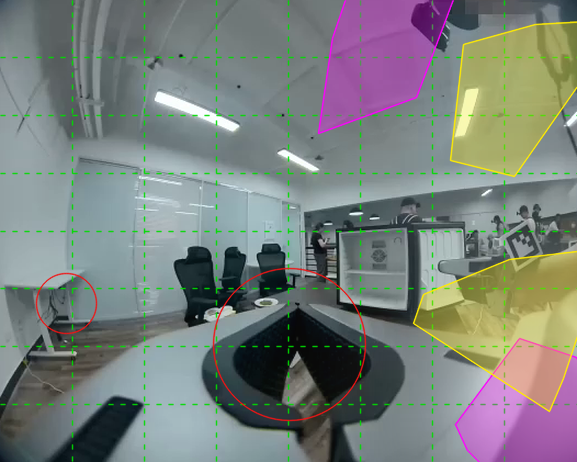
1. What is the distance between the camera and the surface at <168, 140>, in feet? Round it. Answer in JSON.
{"answer_ft": 8}
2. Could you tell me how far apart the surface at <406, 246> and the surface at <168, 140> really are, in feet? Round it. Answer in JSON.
{"answer_ft": 12}
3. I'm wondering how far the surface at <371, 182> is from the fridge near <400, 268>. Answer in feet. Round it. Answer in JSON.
{"answer_ft": 12}
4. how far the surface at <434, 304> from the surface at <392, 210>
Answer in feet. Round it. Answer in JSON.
{"answer_ft": 18}
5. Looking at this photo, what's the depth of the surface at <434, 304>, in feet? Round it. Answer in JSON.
{"answer_ft": 2}
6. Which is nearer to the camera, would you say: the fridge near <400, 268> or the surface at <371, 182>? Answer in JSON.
{"answer": "fridge near <400, 268>"}
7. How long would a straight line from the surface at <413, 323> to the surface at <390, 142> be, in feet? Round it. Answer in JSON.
{"answer_ft": 15}
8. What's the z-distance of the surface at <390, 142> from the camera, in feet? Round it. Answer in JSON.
{"answer_ft": 12}
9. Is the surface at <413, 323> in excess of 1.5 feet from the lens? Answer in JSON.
{"answer": true}
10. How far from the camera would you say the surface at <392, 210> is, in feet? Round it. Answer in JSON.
{"answer_ft": 17}
